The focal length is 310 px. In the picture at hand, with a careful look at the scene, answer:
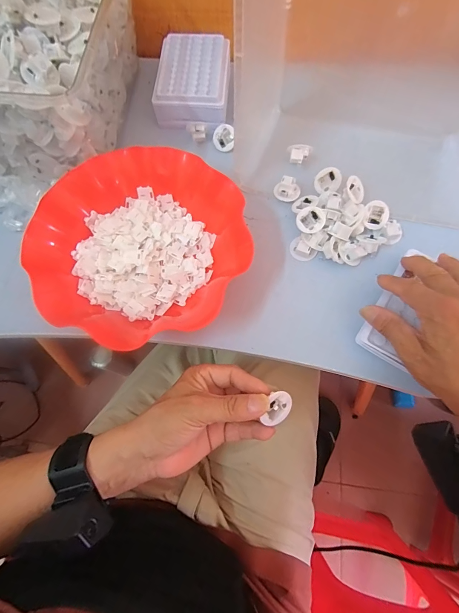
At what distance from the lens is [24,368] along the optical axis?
97.3 centimetres

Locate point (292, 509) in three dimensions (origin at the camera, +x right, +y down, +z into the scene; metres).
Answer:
(0.070, 0.224, 0.343)

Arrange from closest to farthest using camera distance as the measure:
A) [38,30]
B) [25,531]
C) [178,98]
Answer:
[25,531] < [38,30] < [178,98]

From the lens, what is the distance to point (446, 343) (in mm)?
250

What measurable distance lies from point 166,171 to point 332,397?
842 mm

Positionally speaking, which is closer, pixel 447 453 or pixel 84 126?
pixel 447 453

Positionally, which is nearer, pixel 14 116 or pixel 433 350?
pixel 433 350

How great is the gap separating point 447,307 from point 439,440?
4.71 inches

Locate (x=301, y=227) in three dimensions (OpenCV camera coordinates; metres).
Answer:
(0.085, -0.093, 0.366)

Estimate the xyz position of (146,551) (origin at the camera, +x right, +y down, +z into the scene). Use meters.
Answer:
(-0.079, 0.233, 0.296)

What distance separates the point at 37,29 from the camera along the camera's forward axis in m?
0.32

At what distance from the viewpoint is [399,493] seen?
2.796 ft

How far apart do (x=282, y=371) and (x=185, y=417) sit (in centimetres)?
15.1

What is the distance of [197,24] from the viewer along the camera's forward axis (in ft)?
1.54

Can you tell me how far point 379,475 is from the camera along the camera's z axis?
88.1 cm

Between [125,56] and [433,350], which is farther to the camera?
[125,56]

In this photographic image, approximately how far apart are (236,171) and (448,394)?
324 mm

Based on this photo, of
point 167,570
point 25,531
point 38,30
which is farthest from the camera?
point 38,30

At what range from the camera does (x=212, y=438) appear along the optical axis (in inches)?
11.99

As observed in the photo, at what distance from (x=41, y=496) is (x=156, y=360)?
0.762 feet

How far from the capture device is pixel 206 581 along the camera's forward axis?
28.4 centimetres

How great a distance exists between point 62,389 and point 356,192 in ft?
3.38

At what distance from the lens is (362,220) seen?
364 mm
